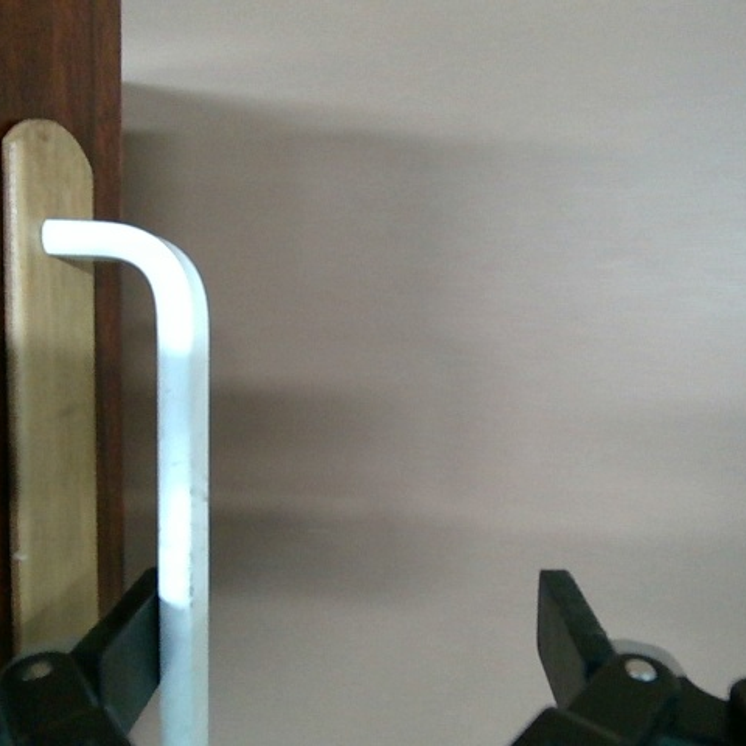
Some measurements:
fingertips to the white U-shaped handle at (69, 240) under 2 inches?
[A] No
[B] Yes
A

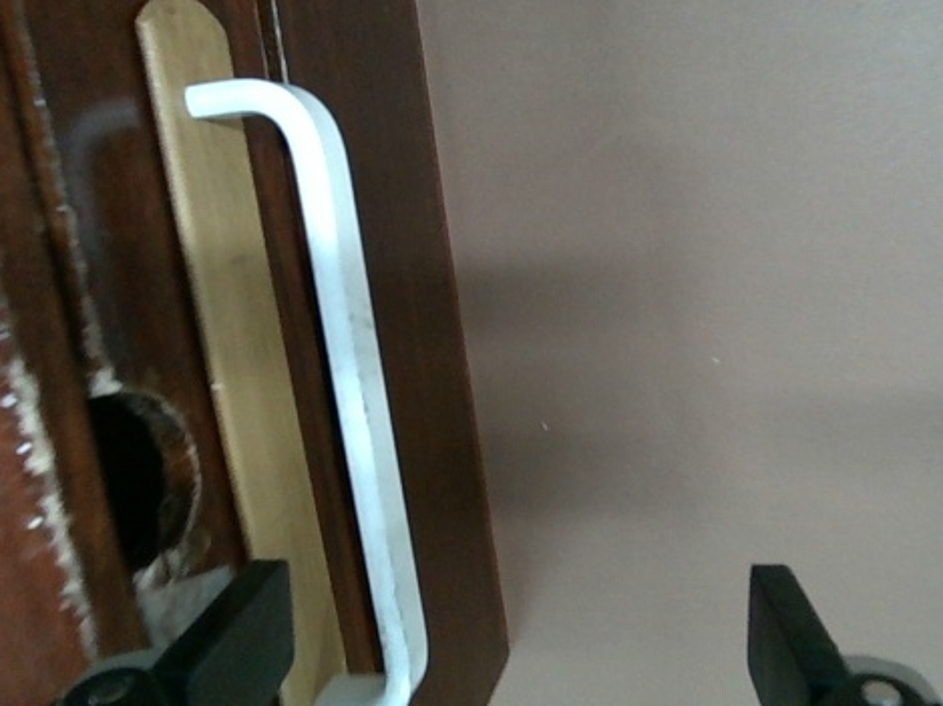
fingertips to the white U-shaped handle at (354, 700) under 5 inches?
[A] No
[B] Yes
B

